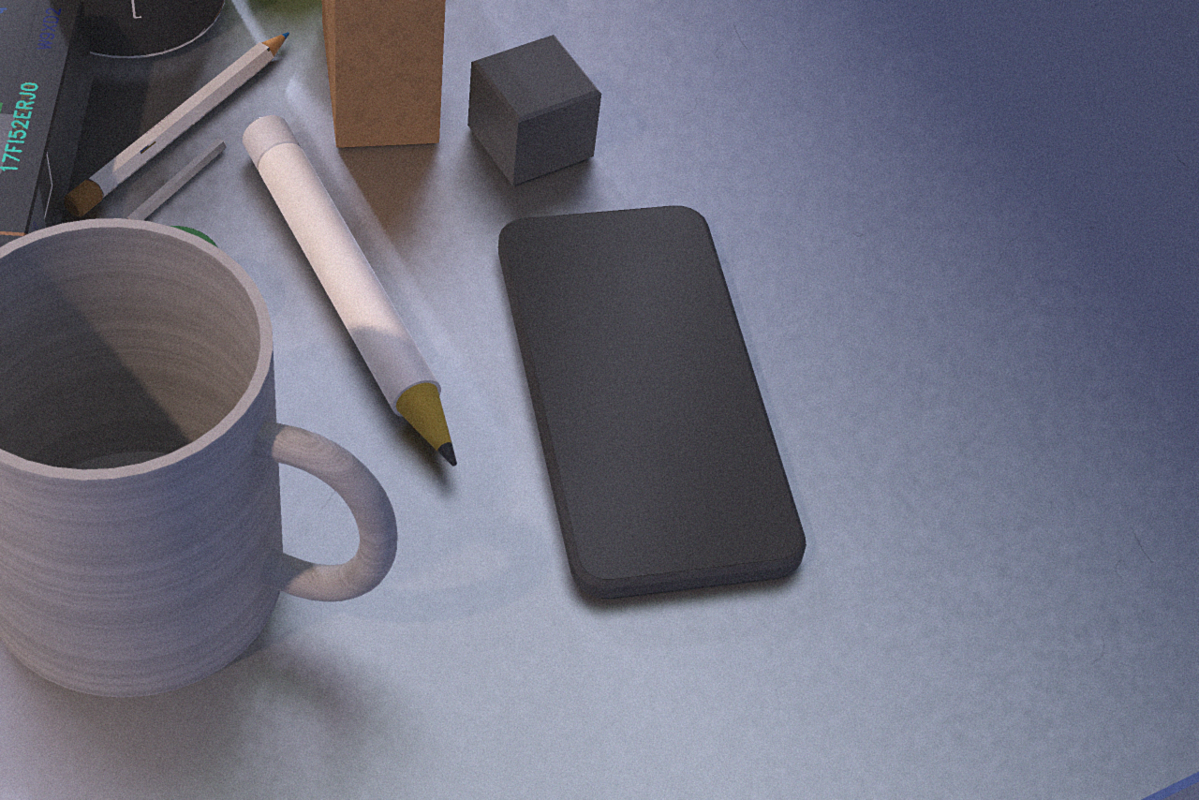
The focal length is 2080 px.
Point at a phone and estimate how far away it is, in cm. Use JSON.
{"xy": [646, 403], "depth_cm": 63.5}
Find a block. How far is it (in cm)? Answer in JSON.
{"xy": [533, 109], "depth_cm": 67.6}
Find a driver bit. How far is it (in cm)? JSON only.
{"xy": [178, 181], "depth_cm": 67.9}
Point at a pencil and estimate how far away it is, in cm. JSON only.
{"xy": [170, 127], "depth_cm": 68.9}
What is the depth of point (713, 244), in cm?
67.9
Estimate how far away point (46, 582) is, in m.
0.524
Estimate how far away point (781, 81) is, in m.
0.741
